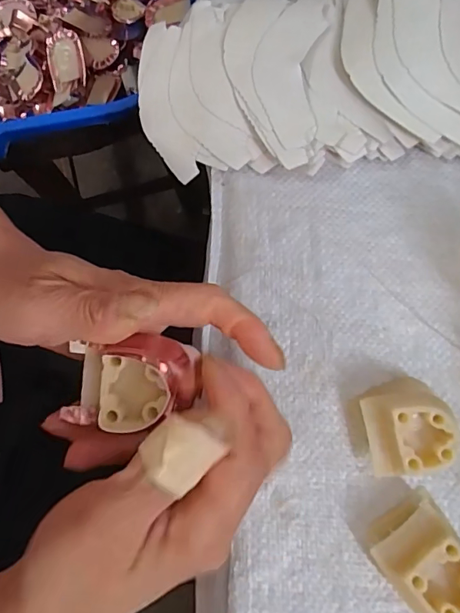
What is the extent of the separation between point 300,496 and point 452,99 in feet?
0.808

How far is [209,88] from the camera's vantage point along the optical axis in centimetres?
29.0

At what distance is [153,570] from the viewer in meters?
0.171

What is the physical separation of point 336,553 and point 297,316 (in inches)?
4.80

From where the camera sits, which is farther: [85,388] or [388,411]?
[388,411]

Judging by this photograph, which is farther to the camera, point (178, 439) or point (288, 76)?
point (288, 76)

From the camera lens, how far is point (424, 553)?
9.70 inches

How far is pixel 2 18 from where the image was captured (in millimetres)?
510

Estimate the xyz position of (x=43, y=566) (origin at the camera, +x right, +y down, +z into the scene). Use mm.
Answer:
(-63, 84, 167)

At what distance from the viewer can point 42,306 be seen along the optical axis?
0.171 m

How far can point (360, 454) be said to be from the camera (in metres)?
0.275

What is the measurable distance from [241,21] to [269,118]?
8.2 centimetres

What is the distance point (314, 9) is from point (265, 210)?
148mm

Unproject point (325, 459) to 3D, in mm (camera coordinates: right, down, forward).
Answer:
(50, 78, 274)

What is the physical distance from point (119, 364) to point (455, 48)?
274 mm

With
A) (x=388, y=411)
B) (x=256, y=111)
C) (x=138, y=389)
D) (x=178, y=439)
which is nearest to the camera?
(x=178, y=439)

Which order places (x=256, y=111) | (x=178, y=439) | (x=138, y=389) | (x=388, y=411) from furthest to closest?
1. (x=256, y=111)
2. (x=388, y=411)
3. (x=138, y=389)
4. (x=178, y=439)

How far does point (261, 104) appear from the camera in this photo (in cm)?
28.0

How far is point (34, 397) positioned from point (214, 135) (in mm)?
242

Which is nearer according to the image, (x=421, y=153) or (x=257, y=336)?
(x=257, y=336)

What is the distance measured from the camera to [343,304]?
0.932 ft

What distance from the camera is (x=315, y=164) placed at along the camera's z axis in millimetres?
280

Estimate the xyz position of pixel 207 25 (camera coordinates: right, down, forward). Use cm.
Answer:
(-1.6, -20.1, 29.6)
